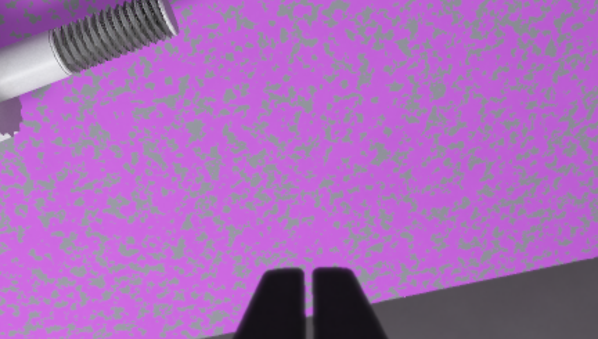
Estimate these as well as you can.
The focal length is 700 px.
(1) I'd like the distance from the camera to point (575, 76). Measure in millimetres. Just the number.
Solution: 339
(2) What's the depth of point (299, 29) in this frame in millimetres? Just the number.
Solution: 309
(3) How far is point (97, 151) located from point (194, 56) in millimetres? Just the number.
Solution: 64
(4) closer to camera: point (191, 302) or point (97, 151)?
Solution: point (97, 151)
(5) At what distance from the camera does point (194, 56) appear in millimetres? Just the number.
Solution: 309
